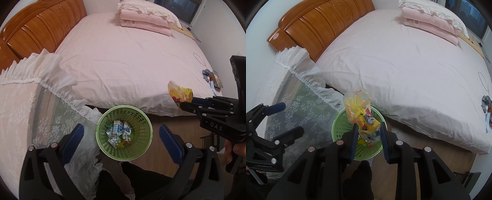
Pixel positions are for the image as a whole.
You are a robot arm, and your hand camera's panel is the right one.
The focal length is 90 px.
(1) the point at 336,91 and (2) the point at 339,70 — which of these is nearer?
(1) the point at 336,91

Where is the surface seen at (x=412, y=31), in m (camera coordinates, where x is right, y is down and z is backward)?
(0.428, -0.680, -0.654)

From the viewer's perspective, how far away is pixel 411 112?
1.494 ft

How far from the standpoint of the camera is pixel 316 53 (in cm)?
65.5

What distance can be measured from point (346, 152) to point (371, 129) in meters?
0.051

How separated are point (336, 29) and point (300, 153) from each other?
106.1 centimetres

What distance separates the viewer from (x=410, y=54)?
548 mm

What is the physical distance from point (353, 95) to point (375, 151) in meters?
0.353

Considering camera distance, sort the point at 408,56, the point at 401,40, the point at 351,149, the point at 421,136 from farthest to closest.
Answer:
the point at 421,136, the point at 401,40, the point at 408,56, the point at 351,149

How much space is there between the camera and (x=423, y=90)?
1.469ft

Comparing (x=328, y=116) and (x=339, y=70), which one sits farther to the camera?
(x=339, y=70)

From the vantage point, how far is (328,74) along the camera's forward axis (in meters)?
0.603

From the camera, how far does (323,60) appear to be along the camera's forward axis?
665 mm

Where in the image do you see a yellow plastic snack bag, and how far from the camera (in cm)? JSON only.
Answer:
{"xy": [358, 111], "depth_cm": 10.9}

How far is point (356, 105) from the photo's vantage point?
11.2 centimetres

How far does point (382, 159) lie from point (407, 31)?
1261 millimetres

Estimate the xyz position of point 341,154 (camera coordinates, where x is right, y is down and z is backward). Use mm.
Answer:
(-22, 43, -67)

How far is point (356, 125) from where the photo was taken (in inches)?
4.24
